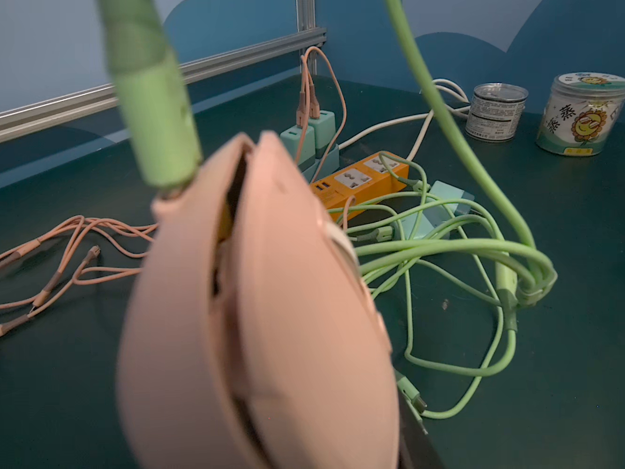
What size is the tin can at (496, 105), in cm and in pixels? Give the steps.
Actual size ~ 8.4 cm
Edge pixels: (489, 140), (502, 83)
Size in pixels = sqrt((502 - 489)**2 + (140 - 83)**2) = 58 px
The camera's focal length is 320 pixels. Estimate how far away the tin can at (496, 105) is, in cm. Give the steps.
Distance = focal length * actual size / size in pixels = 320 * 8.4 / 58 = 46.3 cm
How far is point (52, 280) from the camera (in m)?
0.287
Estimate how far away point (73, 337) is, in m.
0.251
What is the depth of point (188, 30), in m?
0.604
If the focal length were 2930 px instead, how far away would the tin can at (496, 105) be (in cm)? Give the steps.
Distance = focal length * actual size / size in pixels = 2930 * 8.4 / 58 = 424.3 cm
